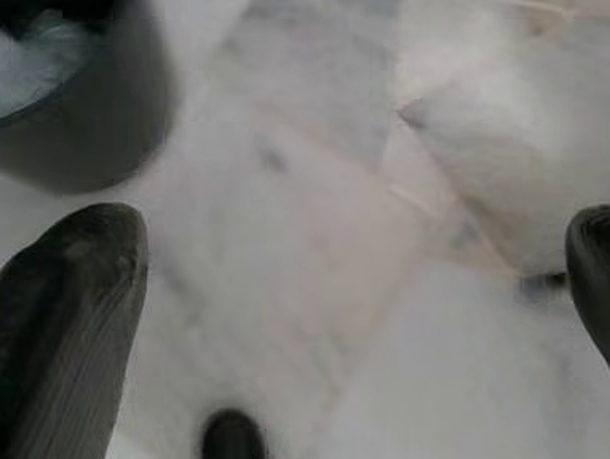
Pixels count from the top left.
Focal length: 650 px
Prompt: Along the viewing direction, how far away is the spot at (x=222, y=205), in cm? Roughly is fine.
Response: 70 centimetres.

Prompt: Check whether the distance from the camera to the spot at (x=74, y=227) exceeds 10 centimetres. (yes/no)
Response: No.

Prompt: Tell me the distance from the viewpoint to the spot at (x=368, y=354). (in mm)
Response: 676 millimetres.

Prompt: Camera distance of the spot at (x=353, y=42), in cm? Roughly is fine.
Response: 74 centimetres.

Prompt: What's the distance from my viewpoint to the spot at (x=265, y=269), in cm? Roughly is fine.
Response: 69 centimetres.

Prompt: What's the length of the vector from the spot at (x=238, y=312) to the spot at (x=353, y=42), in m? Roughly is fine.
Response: 0.33 metres.

